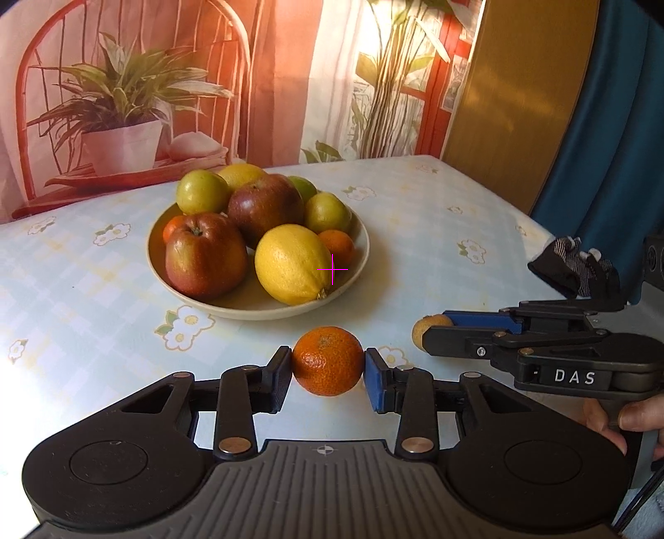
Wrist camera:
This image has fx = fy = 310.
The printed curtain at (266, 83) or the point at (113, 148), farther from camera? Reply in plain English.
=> Farther: the printed curtain at (266, 83)
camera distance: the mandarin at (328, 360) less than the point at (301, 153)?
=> yes
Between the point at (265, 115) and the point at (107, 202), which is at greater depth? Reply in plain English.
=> The point at (265, 115) is the farther one.
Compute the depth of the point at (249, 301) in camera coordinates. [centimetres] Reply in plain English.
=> 22.9 centimeters.
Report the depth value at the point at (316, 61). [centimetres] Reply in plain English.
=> It's 44.4 centimeters away.
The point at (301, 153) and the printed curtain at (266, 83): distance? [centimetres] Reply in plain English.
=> Approximately 16.6 centimeters.
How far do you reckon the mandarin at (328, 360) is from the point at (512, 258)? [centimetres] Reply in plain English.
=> Approximately 31.3 centimeters.
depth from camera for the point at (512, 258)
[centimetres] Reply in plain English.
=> 33.9 centimeters or so.
